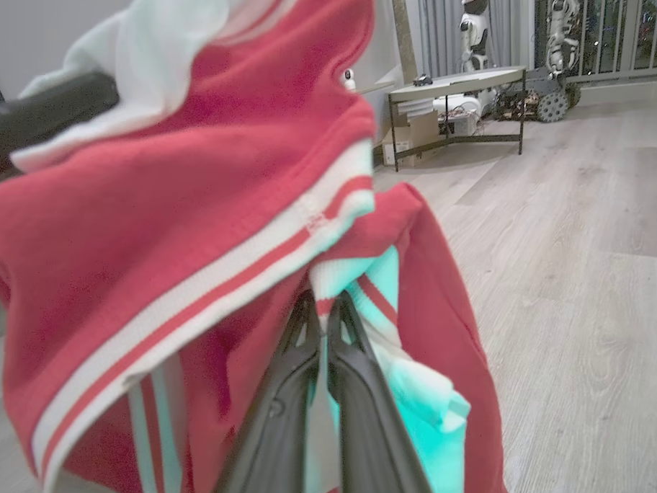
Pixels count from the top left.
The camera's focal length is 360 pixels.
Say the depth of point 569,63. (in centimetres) 255 cm
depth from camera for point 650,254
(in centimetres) 103 cm
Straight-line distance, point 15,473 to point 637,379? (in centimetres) 134 cm
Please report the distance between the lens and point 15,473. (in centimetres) 79 cm
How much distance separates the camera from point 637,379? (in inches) 27 in
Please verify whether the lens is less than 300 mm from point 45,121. Yep
